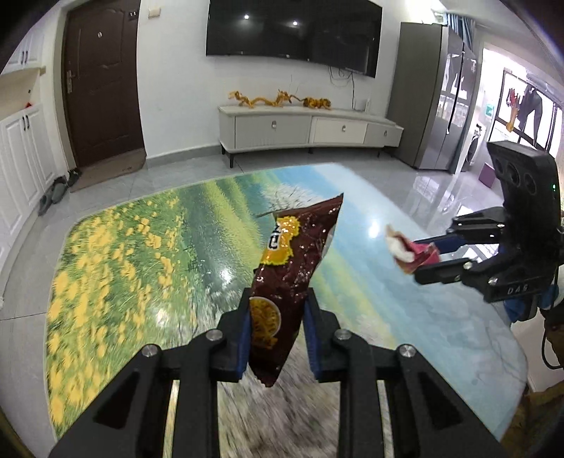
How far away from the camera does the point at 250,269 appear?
0.234 metres

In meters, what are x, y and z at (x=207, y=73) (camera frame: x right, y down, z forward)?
(-0.503, -1.166, 1.141)

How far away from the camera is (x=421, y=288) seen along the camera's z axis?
0.226 meters

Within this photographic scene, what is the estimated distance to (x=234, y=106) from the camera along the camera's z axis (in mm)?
1322

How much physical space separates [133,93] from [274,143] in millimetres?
1476

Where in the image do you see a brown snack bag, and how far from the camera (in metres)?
[296, 247], 0.112 metres

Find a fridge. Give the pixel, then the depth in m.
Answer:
(423, 106), 1.507 m

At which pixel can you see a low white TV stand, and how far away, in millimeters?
[300, 127], 1454 millimeters

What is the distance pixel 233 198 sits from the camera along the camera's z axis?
33.2 cm

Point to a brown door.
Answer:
[102, 81]

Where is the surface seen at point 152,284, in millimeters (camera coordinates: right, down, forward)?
(-139, 51, 206)

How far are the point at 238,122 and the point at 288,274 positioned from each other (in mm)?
1403

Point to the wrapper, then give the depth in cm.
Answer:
[405, 252], 15.5 cm

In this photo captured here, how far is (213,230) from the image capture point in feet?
0.905

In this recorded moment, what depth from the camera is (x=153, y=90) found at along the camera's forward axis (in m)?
1.061

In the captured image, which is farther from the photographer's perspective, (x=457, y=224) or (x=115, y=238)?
(x=115, y=238)

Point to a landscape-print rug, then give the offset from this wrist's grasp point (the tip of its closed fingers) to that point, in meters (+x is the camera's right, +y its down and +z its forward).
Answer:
[123, 247], offset (-0.209, -0.022, 0.108)

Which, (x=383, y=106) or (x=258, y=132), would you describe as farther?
(x=383, y=106)

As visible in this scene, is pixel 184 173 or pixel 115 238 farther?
pixel 184 173

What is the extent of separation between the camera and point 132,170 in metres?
1.408

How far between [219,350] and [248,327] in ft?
0.075

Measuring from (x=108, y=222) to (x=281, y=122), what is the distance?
138.5 centimetres

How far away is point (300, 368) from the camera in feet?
0.520
